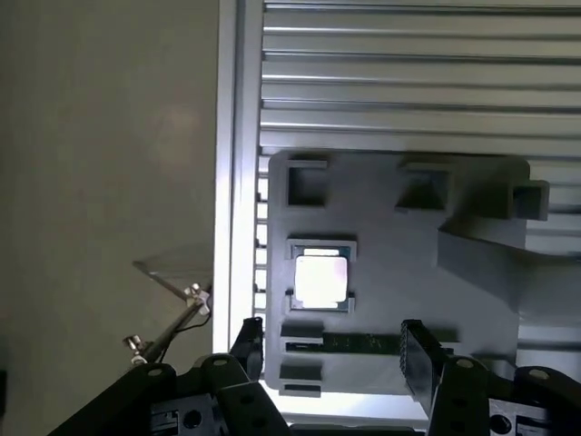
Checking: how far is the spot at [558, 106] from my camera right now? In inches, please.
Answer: It's about 11.3 in away.
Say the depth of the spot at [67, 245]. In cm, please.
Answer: Looks like 117.0 cm.
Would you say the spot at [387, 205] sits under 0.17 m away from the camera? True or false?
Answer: false
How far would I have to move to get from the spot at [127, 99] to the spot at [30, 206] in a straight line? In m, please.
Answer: 0.483 m
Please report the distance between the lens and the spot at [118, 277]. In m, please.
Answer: Roughly 1.166 m from the viewpoint.
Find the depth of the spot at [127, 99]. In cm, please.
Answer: Maybe 113.0 cm.
